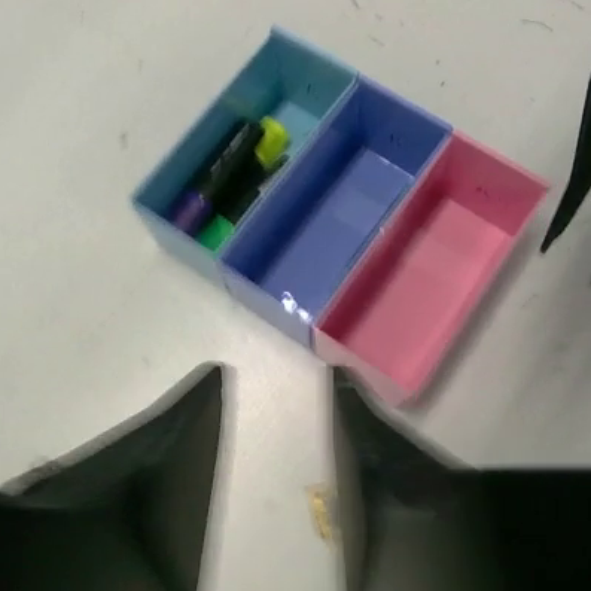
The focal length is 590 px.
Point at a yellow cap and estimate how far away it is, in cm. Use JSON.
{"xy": [273, 143], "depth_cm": 45.1}
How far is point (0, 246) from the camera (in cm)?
44.8
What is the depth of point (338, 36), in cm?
49.3
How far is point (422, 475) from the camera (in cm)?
7.8
